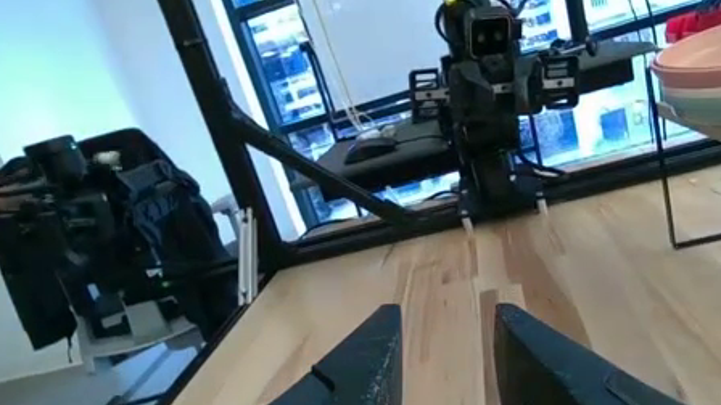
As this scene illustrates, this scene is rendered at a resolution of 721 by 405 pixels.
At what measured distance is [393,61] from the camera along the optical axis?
3228mm

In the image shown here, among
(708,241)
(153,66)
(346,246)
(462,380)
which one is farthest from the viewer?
(153,66)

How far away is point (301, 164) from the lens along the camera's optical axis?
0.79 m

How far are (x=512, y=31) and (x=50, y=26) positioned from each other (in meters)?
2.87

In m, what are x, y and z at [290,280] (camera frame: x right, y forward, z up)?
(-0.101, 0.772, -0.115)

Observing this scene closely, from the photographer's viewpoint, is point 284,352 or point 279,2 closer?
point 284,352

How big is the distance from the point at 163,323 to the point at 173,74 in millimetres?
1773

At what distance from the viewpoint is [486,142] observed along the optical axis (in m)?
0.70

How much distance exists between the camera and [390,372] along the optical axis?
75mm

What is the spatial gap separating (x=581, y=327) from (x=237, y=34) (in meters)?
3.69

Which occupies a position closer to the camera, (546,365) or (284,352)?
(546,365)

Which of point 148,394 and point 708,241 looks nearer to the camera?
point 708,241

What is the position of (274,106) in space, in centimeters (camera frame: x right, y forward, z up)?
(-60.7, 386.1, 68.2)

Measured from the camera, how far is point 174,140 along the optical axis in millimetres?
3125

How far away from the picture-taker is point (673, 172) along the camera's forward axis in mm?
684

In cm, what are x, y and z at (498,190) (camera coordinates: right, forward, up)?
(19.5, 72.7, 1.7)

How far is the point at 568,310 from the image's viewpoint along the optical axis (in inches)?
17.81

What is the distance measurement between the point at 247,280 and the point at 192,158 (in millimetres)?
2521

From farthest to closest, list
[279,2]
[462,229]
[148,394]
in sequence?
[279,2], [462,229], [148,394]

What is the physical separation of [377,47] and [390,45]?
7.9 cm

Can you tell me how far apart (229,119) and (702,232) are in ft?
2.02

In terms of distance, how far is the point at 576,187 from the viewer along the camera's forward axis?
72.0 centimetres

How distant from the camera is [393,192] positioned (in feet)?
3.66
